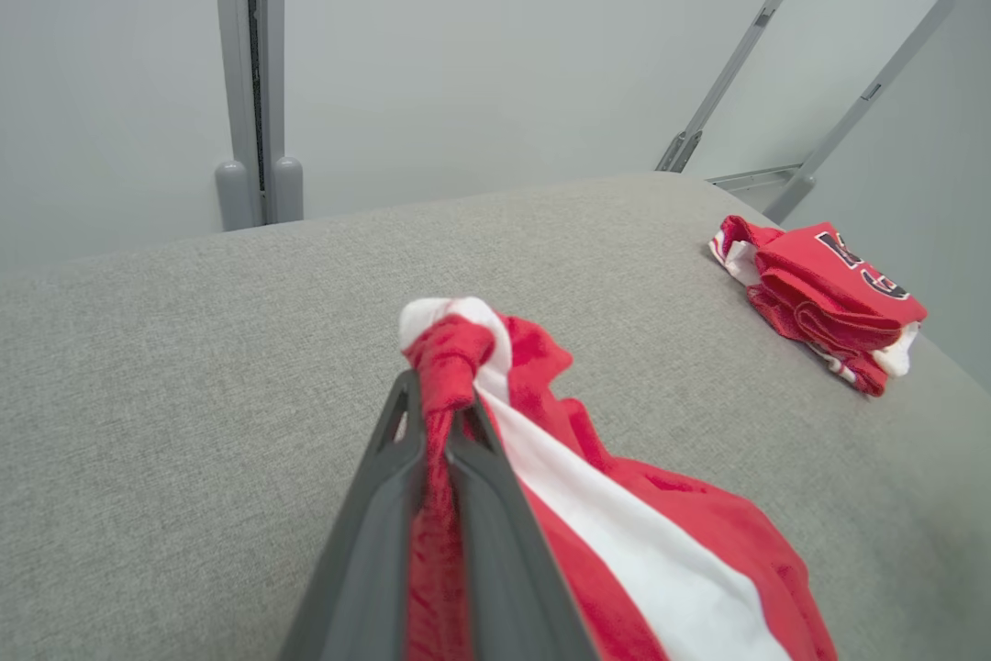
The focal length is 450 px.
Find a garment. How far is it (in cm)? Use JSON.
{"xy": [831, 304], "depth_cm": 32.2}
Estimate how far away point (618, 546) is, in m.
0.103
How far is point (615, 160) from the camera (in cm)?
99.9
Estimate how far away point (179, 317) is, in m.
0.242
